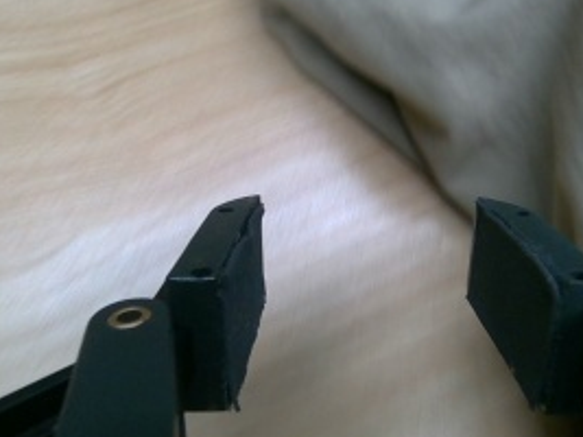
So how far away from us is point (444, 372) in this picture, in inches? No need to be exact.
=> 5 in
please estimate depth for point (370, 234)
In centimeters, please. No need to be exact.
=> 14 cm
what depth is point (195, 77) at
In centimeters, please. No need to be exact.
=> 16 cm
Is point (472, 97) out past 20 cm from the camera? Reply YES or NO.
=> NO
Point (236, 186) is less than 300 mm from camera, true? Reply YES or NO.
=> YES
